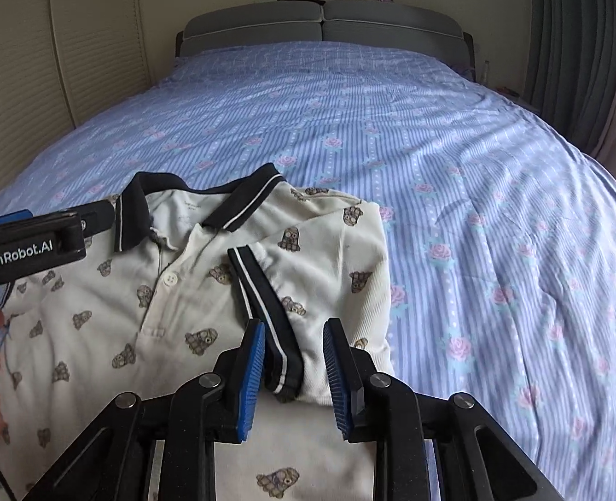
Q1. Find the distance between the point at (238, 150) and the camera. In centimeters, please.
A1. The camera is 34 cm from the point at (238, 150).

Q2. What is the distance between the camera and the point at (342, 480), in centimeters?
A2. I'd say 11 cm.

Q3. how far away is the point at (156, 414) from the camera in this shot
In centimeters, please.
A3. It's 6 cm away.

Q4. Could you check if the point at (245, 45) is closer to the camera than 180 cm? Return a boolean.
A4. True

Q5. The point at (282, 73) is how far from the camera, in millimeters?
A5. The camera is 808 mm from the point at (282, 73).

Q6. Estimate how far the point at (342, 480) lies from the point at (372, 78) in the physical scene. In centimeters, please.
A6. 95 cm

